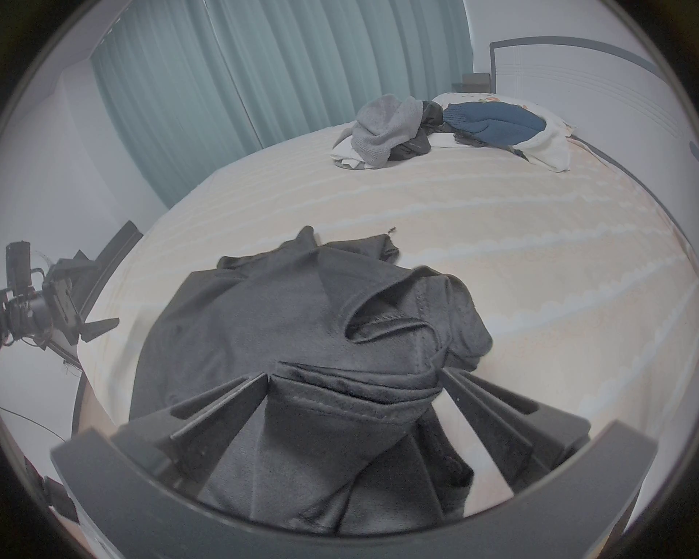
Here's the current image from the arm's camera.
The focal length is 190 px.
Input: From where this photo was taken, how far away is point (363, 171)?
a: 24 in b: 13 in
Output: b
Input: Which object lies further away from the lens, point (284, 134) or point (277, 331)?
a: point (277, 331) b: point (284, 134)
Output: b
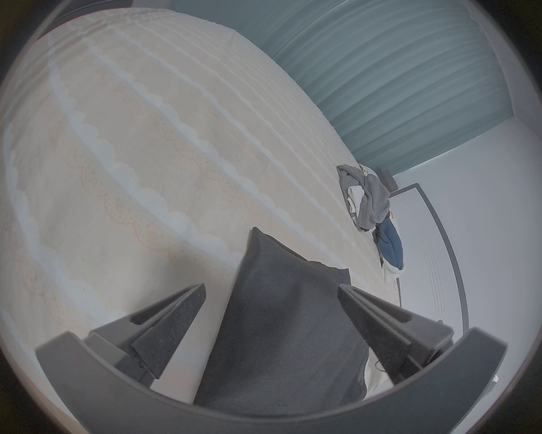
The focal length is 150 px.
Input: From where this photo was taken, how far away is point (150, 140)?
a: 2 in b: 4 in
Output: b
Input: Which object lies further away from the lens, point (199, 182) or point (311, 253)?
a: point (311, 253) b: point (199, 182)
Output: a
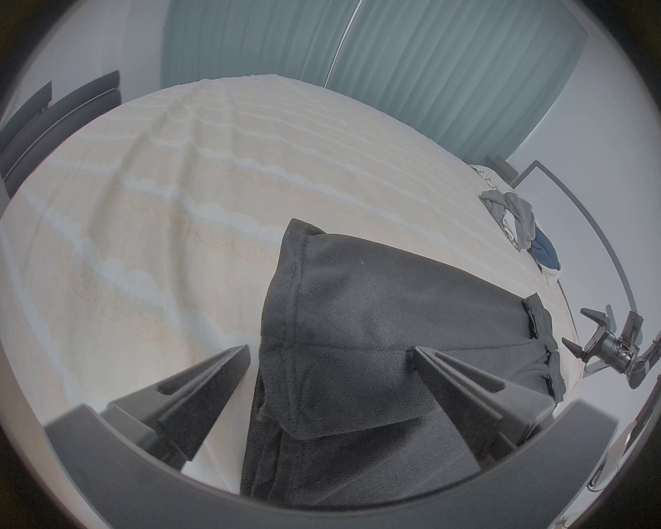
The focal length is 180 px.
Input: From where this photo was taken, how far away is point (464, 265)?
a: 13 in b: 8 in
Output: b
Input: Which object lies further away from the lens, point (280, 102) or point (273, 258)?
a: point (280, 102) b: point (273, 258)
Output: a
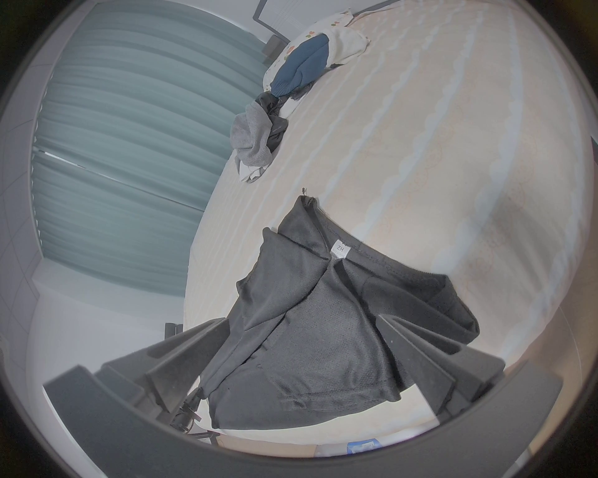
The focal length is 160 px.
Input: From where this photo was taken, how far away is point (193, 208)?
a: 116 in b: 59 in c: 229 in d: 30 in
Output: b
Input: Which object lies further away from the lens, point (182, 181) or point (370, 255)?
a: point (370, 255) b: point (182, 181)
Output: b
